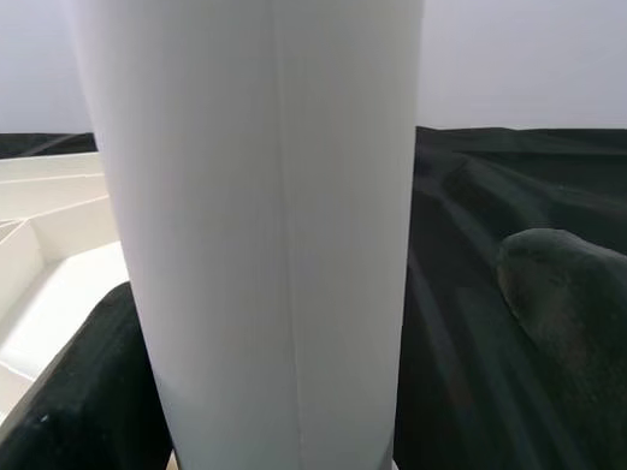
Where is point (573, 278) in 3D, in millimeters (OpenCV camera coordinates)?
(41, 7, 75)

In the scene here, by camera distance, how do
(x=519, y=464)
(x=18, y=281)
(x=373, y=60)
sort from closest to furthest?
(x=373, y=60)
(x=519, y=464)
(x=18, y=281)

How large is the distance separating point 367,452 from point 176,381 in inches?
1.09

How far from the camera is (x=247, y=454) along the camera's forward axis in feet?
0.210

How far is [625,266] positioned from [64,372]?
0.082 meters

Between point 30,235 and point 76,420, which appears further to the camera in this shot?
point 30,235

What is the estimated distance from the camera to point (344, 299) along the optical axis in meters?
0.056

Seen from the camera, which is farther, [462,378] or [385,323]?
[462,378]

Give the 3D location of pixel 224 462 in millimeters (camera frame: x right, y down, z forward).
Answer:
(-12, 31, 66)

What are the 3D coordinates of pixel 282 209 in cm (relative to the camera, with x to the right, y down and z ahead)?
(-0.3, -0.3, 5.2)

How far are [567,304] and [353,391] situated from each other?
0.126ft

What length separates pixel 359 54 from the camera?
0.158 ft

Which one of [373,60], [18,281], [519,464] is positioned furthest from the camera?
[18,281]

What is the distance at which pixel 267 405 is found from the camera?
0.195ft

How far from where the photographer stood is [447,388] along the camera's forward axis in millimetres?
263

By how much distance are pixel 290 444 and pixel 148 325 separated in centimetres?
2.3

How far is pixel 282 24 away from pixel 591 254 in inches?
2.49

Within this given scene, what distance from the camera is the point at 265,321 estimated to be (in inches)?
2.17

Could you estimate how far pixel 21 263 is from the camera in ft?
1.072

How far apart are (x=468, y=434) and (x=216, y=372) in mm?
212

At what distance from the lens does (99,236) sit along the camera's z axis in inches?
14.20

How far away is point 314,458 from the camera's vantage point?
0.209 feet

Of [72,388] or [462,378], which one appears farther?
[462,378]
